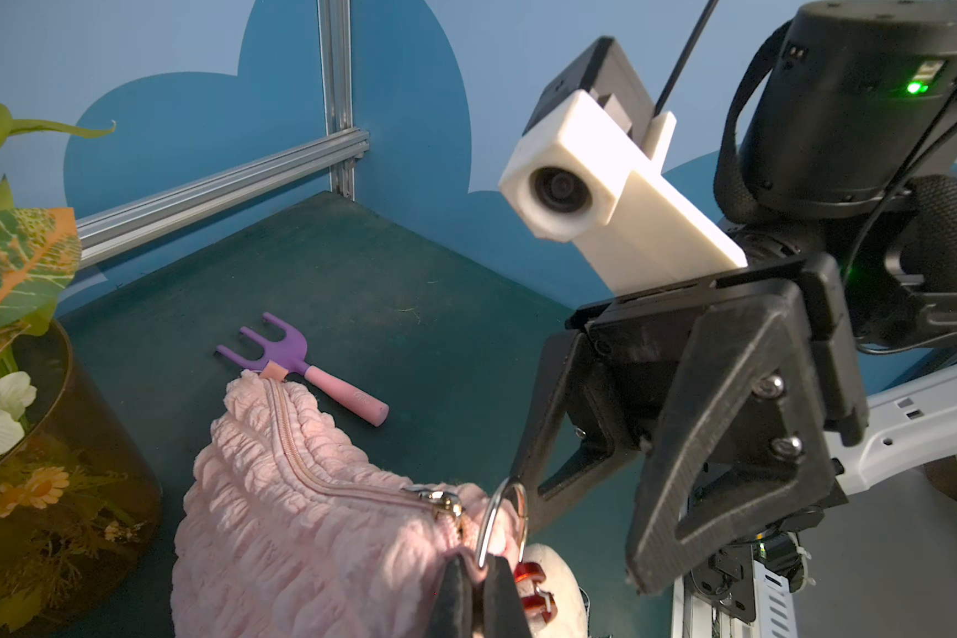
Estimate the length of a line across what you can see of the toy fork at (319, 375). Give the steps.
True size ≈ 19.9 cm
Edge pixels: (239, 331), (387, 412)
Size in the image = √((387 − 239)² + (412 − 331)²) = 169 px
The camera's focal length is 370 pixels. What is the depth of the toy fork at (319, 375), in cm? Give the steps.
Distance from the camera = focal length × true size / size in the image = 370 × 19.9 / 169 = 43.6 cm
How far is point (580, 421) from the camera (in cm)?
18.2
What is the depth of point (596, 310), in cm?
19.2
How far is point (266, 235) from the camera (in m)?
0.562
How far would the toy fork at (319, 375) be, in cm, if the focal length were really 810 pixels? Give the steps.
Distance from the camera = focal length × true size / size in the image = 810 × 19.9 / 169 = 95.4 cm
